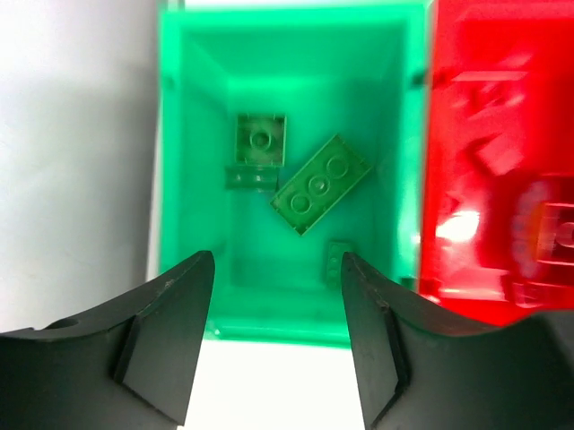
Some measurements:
how much do we shift the wrist sideways to center the fingers on the green brick at (335, 169)
In metres, please. Round it. 0.04 to the right
how much do we shift the wrist sideways to center the fingers on the green bin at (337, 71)
In metres, please. Round it. 0.03 to the right
How far ahead, along the approach direction, is the green bin from the gripper fingers in metres? Round it. Digits only. 0.12
